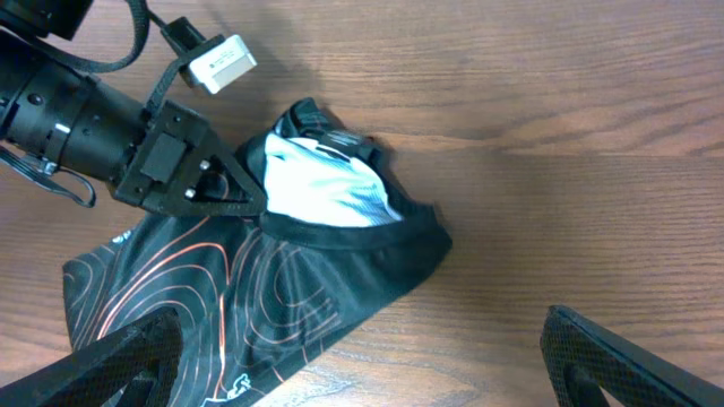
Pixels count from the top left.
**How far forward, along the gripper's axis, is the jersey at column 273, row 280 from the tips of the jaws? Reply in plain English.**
The approach-axis offset between the TCP and the jersey at column 273, row 280 is 15 centimeters.

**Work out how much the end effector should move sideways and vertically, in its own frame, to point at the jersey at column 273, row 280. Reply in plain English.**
To center the jersey at column 273, row 280 on the tool axis, the gripper moves 6 centimeters to the left and 9 centimeters down.

